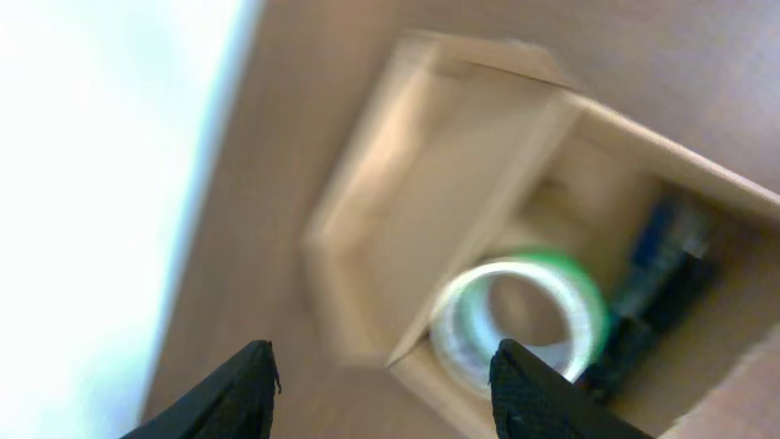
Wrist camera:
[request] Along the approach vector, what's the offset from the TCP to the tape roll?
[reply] Roughly 0.145 m ahead of the tips.
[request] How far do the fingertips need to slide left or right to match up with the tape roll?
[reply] 0.054 m to the right to line up with the tape roll.
